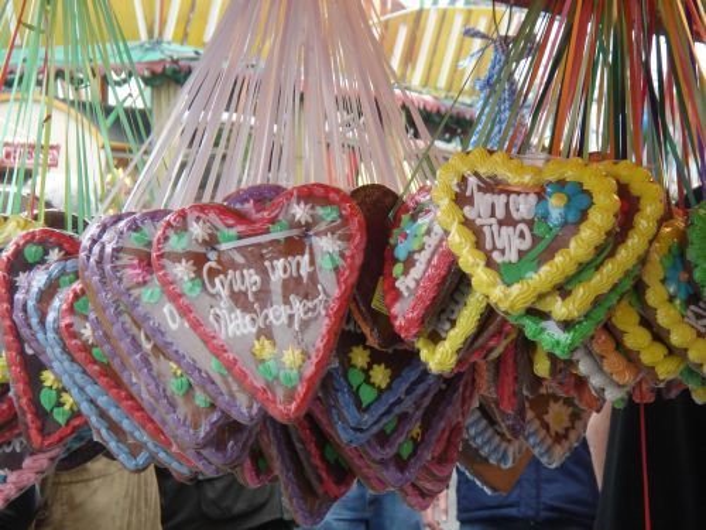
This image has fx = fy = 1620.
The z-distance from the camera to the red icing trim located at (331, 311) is 1.31m.
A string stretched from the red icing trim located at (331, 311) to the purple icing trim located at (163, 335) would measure 0.14m.
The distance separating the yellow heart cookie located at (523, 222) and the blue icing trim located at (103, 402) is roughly 0.42m.
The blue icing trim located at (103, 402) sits 1.40m from the camera.
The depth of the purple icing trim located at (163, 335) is 1.34m.
